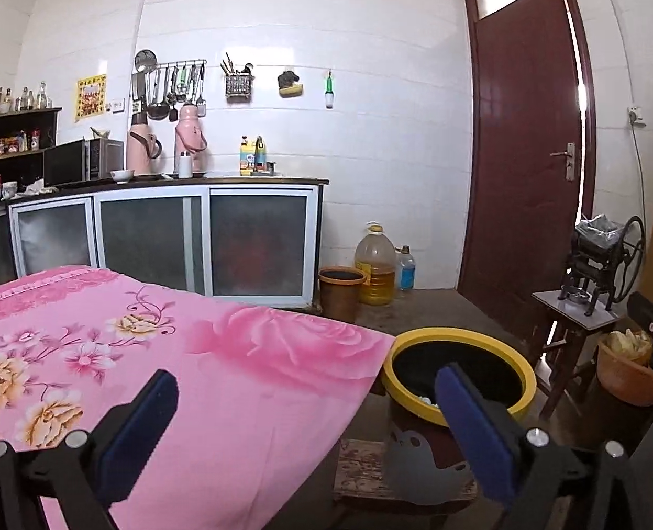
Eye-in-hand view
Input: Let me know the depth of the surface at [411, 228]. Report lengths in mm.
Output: 2179 mm
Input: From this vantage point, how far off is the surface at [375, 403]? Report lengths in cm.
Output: 107.9 cm
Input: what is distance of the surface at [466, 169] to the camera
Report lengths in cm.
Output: 213.0 cm
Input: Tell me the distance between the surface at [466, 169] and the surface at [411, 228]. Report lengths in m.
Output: 0.627 m
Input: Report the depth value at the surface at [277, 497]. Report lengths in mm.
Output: 205 mm
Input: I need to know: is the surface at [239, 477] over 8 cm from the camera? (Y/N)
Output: Y
